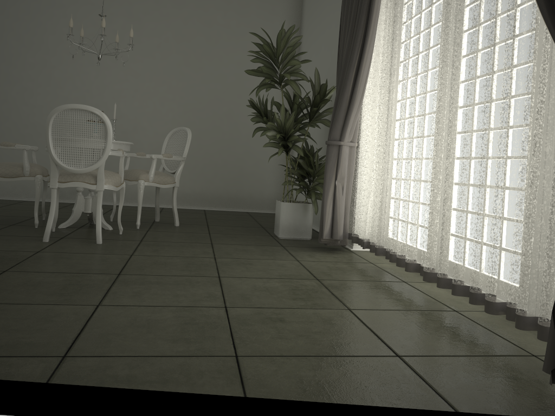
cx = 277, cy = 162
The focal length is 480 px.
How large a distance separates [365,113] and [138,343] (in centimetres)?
277

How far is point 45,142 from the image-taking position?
6630 mm

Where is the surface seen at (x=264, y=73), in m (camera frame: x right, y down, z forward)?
(-0.13, -0.85, 4.58)

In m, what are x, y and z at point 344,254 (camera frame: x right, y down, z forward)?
(0.56, 0.77, 4.00)

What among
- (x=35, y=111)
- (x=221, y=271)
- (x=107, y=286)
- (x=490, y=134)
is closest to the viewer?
(x=490, y=134)

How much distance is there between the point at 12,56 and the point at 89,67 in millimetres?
1002

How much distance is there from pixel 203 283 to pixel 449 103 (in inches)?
68.0

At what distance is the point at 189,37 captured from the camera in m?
6.96

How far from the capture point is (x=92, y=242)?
3766mm

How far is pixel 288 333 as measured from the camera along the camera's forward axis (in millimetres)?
1992

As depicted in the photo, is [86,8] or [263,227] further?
[86,8]

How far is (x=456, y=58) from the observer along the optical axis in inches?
101

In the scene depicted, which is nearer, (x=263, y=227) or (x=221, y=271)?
(x=221, y=271)

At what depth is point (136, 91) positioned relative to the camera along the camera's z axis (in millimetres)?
6839

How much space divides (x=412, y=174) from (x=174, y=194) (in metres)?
2.76

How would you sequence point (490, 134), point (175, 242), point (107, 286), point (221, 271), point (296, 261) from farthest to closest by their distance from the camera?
point (175, 242) → point (296, 261) → point (221, 271) → point (107, 286) → point (490, 134)

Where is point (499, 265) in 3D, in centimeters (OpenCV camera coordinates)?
(98, 46, 212)

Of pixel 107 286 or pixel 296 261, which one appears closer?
pixel 107 286

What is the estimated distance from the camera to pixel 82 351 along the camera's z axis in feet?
5.47

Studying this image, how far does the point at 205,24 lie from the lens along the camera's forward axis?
700 centimetres

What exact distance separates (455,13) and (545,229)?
1356mm

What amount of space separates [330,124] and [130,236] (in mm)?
1972

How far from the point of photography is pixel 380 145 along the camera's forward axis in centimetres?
357
